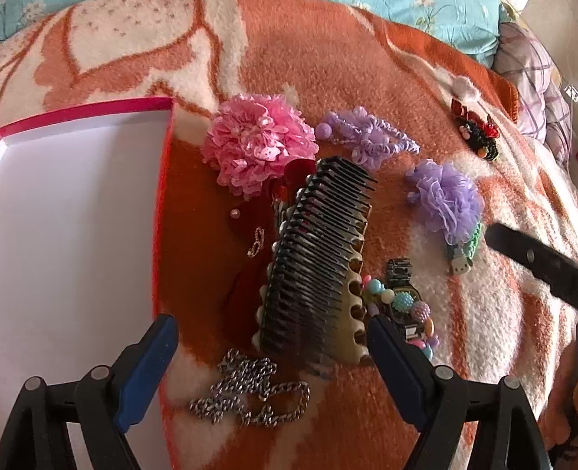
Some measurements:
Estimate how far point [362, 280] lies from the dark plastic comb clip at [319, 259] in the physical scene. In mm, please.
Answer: 43 millimeters.
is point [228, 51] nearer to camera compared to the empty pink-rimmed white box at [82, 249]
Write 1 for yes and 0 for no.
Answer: 0
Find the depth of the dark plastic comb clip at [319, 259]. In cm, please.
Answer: 15.1 centimeters.
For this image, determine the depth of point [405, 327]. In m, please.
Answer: 0.155 meters.
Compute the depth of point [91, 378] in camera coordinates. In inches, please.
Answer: 2.2 inches.
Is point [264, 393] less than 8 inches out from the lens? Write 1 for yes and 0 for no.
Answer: 1
